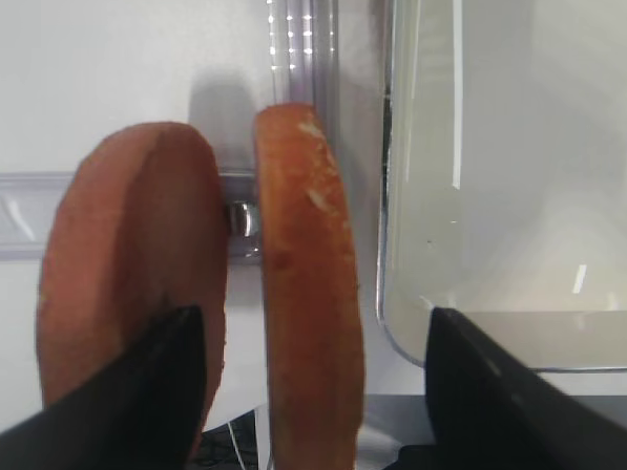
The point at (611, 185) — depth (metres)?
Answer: 0.18 m
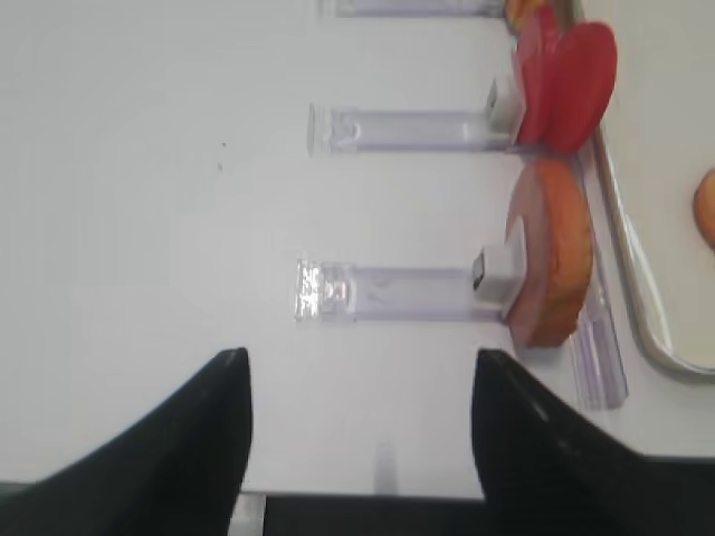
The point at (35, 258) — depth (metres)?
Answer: 0.36 m
